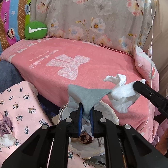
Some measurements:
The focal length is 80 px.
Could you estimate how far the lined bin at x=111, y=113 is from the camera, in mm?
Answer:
320 millimetres
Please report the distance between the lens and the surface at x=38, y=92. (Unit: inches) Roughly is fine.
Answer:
21 inches
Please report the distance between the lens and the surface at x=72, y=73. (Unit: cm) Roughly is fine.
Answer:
41 centimetres
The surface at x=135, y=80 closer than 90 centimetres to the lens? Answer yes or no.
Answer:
Yes
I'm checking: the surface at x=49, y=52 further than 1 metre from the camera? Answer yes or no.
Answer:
No
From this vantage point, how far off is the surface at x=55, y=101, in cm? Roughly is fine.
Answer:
48 centimetres
